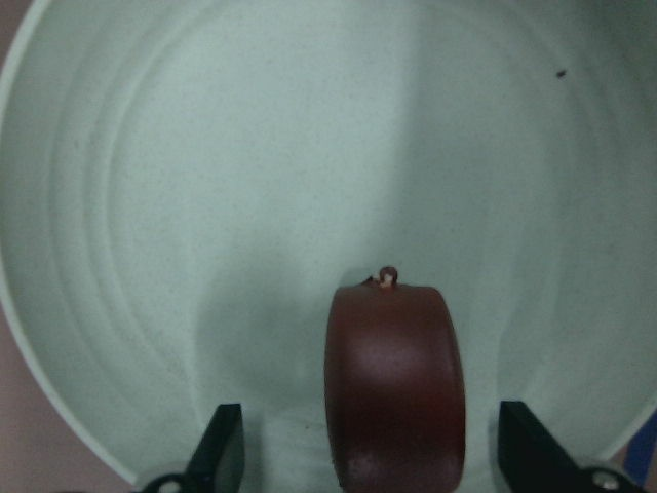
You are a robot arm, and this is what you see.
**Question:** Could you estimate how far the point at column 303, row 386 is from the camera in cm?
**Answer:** 16.0 centimeters.

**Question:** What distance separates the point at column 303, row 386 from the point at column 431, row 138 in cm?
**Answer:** 9.1 centimeters.

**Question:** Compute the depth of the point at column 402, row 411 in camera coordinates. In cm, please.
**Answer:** 12.0 centimeters.

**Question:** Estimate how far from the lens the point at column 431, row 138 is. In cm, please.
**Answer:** 14.4 centimeters.

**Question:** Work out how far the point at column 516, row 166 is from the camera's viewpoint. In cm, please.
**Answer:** 14.6 centimeters.

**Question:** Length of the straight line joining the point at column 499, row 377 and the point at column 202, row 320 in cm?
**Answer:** 10.0 centimeters.

